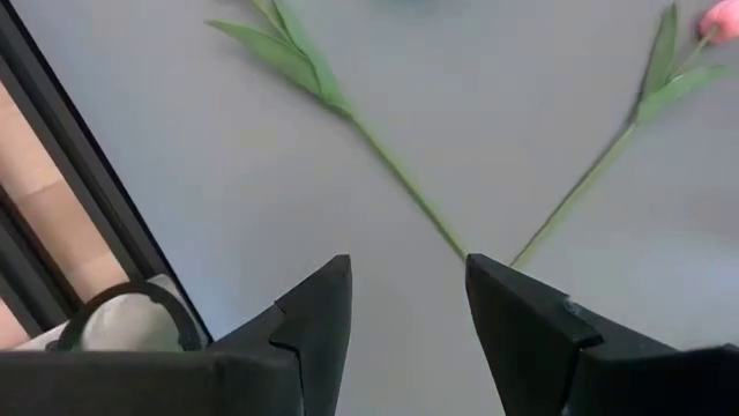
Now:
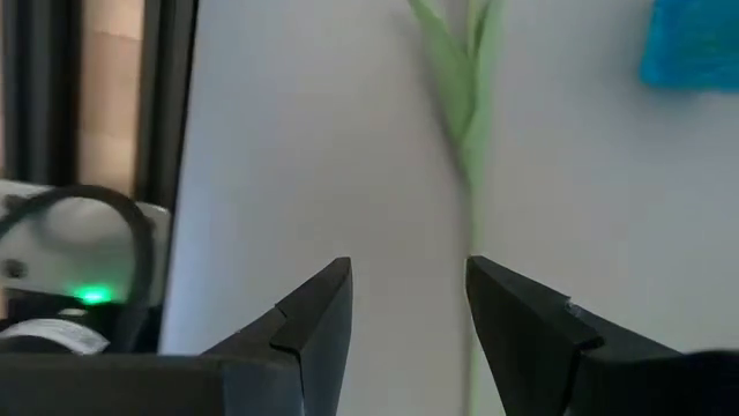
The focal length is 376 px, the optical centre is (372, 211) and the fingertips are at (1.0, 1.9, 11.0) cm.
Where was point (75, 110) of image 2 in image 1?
[49, 261]
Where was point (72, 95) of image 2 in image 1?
[38, 252]
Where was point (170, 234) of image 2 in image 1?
[179, 287]
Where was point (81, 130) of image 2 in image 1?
[63, 272]
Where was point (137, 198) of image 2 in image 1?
[139, 280]
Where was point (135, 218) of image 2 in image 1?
[151, 289]
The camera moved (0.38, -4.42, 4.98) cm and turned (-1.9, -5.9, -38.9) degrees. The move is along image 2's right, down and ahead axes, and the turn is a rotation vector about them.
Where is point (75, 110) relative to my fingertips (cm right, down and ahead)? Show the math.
Match in image 1: (49, 261)
Lens distortion: small
Corrected for the turn = (49, 261) rotated by (1.9, 5.9, 38.9) degrees = (148, 59)
Parallax in x = 148 − 75 = 73 px
Pixels from centre = 148 − 372 = -224 px
Depth = (focal length × move right − pixels from centre × move ahead) ÷ parallax = (376 × 0.38 − (-224) × 4.98) ÷ 73 = (142.88 − (-1115.52)) ÷ 73 = 1258.4 ÷ 73 = 17.2 cm
Right of the camera ≈ -13.8 cm
Down from the camera ≈ -4.7 cm
Offset = (right, down, depth) − fingertips = (-13.8, -4.7, 17.2) − (1.0, 1.9, 11.0) = (-14.8, -6.6, 6.2) cm
Between the fingers? no
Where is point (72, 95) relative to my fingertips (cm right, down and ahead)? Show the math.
Match in image 1: (38, 252)
Lens distortion: small
Corrected for the turn = (38, 252) rotated by (1.9, 5.9, 38.9) degrees = (145, 47)
Parallax in x = 145 − 72 = 73 px
Pixels from centre = 145 − 372 = -227 px
Depth = (focal length × move right − pixels from centre × move ahead) ÷ parallax = (376 × 0.38 − (-227) × 4.98) ÷ 73 = (142.88 − (-1130.46)) ÷ 73 = 1273.34 ÷ 73 = 17.4 cm
Right of the camera ≈ -14.1 cm
Down from the camera ≈ -5.5 cm
Offset = (right, down, depth) − fingertips = (-14.1, -5.5, 17.4) − (1.0, 1.9, 11.0) = (-15.1, -7.4, 6.4) cm
Between the fingers? no
